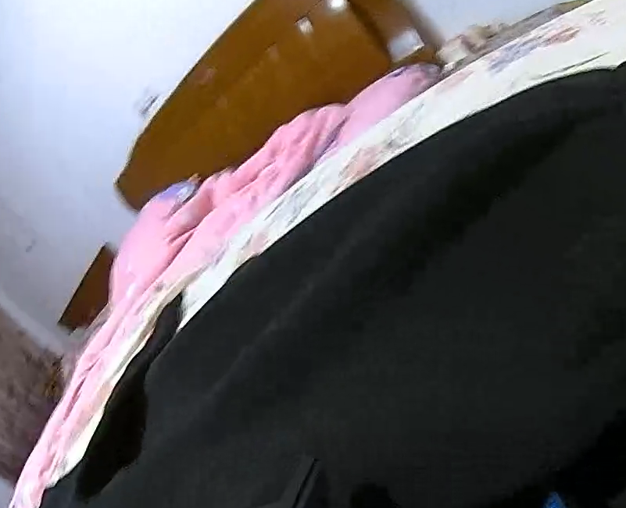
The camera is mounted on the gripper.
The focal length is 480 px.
real distance the point at (344, 63) to the point at (93, 385)	1.37 meters
nearer to lens (the point at (230, 76) / the point at (28, 407))	the point at (230, 76)
estimated 3D distance, the point at (401, 26) to the point at (61, 61)	1.88 meters
camera depth of the point at (401, 26)	1.64 meters
the point at (61, 61) range from camera	2.32 meters
the point at (69, 357) depth beyond the point at (93, 385)	2.47 meters
true distance the point at (69, 357) to the point at (28, 407)	0.83 meters
distance from camera to the point at (344, 63)	1.73 meters
